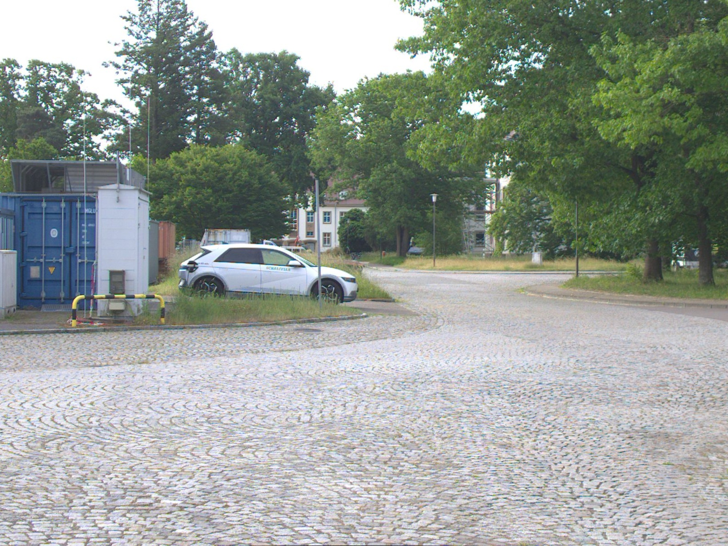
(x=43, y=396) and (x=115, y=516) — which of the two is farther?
(x=43, y=396)

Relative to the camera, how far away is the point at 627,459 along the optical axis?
1254cm

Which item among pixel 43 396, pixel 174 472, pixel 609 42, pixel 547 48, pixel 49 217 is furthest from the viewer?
pixel 547 48

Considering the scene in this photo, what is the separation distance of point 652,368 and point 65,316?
14252 mm

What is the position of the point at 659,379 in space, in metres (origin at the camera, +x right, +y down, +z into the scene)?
(3.73, 1.33, 19.73)

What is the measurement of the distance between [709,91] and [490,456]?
41195 millimetres

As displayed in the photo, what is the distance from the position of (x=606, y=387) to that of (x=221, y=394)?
4771mm

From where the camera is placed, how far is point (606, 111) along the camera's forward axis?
49811 millimetres

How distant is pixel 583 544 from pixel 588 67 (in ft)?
134

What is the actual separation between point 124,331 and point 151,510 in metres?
19.9

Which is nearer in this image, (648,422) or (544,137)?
(648,422)

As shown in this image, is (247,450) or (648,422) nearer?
(247,450)

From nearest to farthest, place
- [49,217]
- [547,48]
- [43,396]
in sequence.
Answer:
1. [43,396]
2. [49,217]
3. [547,48]

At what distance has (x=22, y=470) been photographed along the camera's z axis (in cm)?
1077

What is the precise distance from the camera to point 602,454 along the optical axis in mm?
12763

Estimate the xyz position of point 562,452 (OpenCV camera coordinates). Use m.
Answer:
(1.61, 1.45, 12.73)

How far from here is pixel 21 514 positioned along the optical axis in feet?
29.4

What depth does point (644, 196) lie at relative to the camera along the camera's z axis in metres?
51.9

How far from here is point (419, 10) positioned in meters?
58.3

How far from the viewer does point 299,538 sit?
28.4 feet

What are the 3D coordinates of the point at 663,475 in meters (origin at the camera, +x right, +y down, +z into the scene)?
(2.23, 1.50, 11.65)

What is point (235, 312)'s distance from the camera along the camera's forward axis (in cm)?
3213

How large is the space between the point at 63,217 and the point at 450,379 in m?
17.8
